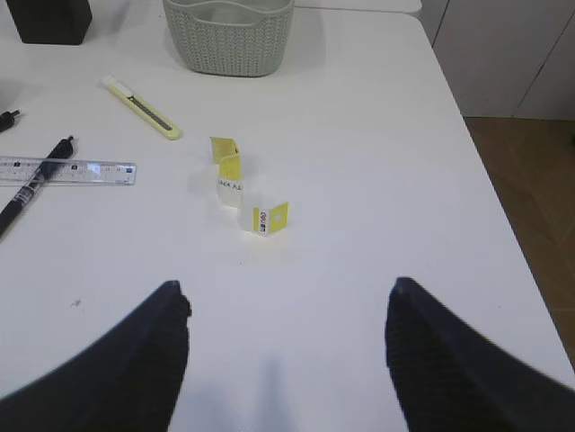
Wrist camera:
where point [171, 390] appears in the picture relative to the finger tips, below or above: below
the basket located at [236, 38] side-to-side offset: 47 millimeters left
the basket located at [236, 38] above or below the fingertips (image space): above
